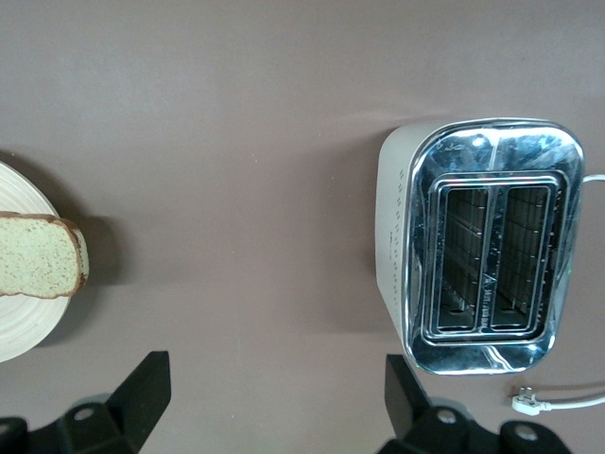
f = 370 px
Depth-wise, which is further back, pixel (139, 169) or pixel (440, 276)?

pixel (139, 169)

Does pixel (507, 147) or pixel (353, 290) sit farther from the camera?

pixel (353, 290)

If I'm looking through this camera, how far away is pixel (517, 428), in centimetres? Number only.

9.7

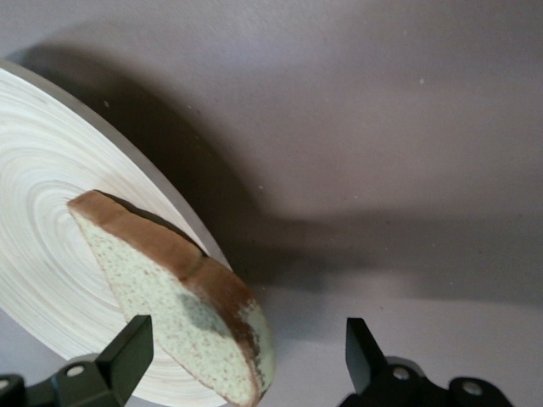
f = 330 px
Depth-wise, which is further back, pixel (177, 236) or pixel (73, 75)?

pixel (73, 75)

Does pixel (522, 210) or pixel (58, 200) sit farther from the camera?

pixel (58, 200)

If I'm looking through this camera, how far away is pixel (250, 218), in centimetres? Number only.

19.2

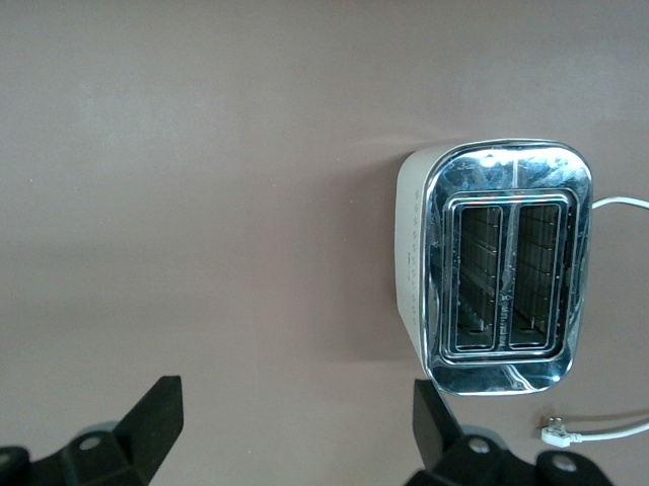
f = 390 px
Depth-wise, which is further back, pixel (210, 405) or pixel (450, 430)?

pixel (210, 405)

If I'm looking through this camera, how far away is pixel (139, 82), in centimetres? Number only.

49.5

